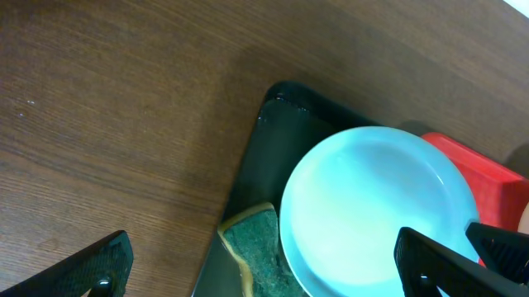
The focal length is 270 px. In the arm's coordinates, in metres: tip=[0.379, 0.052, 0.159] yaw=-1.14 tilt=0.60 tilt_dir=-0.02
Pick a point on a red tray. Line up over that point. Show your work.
Red tray: pixel (498, 186)
Spot straight below the gripper: (214, 197)
Offset right in the picture ≈ 0.392 m
Offset up in the picture ≈ 0.007 m
Picture right, in the arm's axes = (cos(yaw), sin(yaw)) = (cos(-1.14), sin(-1.14)) = (0.418, -0.909)
Picture up, in the arm's axes = (-sin(yaw), cos(yaw)) = (0.909, 0.418)
Move = offset right * picture right + offset up * picture up = 0.392 * (0.418, -0.909) + 0.007 * (0.909, 0.418) = (0.170, -0.353) m
Target = tip + move = (0.379, 0.052) + (0.170, -0.353) = (0.549, -0.301) m
Distance to move = sqrt(0.170^2 + (-0.353)^2) = 0.392 m
Already lined up (within 0.02 m)? 0.392 >= 0.02, so no
